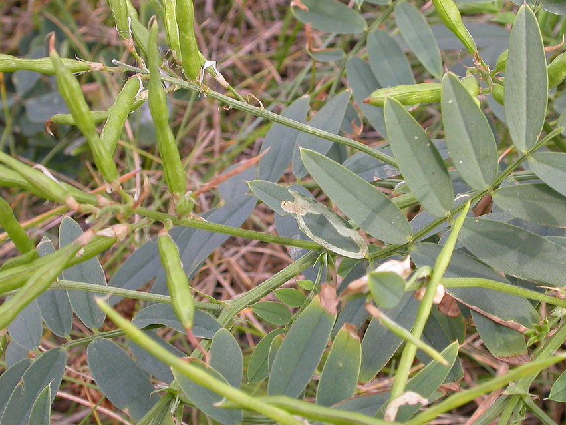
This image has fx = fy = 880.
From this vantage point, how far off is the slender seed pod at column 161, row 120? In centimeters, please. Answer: 18.1 centimeters
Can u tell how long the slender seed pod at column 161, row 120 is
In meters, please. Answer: 0.036 meters
